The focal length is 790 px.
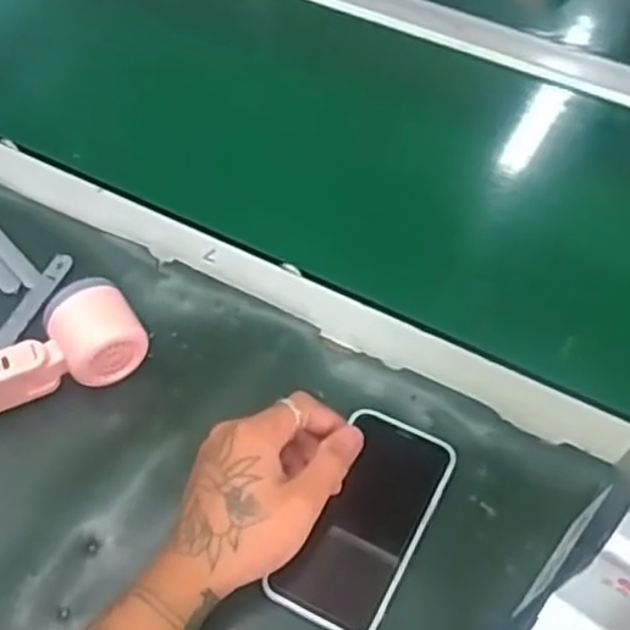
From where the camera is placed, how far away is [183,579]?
0.420 meters

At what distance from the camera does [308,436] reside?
487mm

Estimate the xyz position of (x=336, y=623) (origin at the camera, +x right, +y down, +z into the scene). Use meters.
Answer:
(0.013, 0.185, 0.459)

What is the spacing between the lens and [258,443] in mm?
452

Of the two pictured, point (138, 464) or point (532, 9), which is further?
point (532, 9)

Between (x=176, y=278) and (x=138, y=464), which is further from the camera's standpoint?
(x=176, y=278)

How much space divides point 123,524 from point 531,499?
263 mm

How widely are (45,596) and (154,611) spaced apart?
0.305 ft

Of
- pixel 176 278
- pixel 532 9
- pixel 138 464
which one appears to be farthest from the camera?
pixel 532 9

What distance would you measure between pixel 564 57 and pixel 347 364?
387 millimetres

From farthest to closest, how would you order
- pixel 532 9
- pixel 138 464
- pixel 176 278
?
pixel 532 9
pixel 176 278
pixel 138 464

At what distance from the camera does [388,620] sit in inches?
18.20

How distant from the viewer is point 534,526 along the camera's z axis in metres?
0.505

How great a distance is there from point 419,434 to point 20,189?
0.385 metres

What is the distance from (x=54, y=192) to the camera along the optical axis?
656mm

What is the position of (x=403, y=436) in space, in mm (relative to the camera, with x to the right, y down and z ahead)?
(56, 81, 524)

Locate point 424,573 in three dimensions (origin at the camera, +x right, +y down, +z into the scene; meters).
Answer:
(0.067, 0.160, 0.481)

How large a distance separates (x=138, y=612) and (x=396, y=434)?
0.206m

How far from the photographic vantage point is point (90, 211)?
649mm

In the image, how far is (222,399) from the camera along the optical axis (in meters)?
0.550

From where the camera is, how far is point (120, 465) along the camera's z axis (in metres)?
0.515

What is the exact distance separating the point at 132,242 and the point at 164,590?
289 millimetres
